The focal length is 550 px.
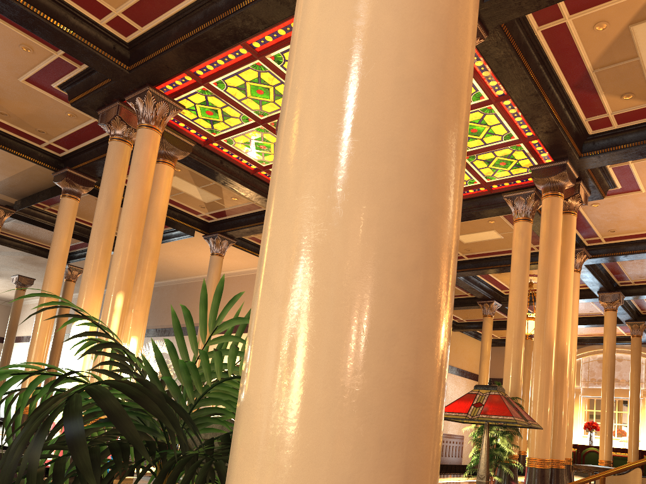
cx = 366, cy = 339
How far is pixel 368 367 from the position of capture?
2.57ft

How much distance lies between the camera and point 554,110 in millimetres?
8037

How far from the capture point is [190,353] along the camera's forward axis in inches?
801

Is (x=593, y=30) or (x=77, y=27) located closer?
(x=593, y=30)

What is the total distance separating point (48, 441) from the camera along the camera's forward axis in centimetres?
120

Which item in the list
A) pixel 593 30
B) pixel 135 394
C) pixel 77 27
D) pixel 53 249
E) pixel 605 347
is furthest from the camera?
pixel 605 347

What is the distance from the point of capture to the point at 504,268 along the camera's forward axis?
1521 centimetres

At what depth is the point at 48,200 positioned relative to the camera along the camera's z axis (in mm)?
14250

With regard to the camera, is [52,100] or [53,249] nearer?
[52,100]

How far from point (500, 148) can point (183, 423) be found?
931 centimetres

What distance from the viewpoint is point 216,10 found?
6.84 m

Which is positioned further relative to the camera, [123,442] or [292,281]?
[123,442]

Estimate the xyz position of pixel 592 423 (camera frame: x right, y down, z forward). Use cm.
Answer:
(900, 334, 2174)

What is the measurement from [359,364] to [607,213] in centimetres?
1256

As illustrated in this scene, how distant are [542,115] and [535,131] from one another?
439 mm

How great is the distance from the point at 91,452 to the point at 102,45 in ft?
27.8

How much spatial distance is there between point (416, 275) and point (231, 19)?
7.27 meters

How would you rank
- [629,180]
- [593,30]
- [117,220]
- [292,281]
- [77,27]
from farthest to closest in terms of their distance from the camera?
[629,180] → [117,220] → [77,27] → [593,30] → [292,281]

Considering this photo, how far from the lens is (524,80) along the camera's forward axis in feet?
24.1

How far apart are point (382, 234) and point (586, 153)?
31.2ft

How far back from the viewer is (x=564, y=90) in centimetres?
792

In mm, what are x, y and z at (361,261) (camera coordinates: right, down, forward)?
(-9, -115, 806)

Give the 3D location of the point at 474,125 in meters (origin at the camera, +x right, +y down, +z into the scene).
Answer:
(1.72, -3.52, 9.01)
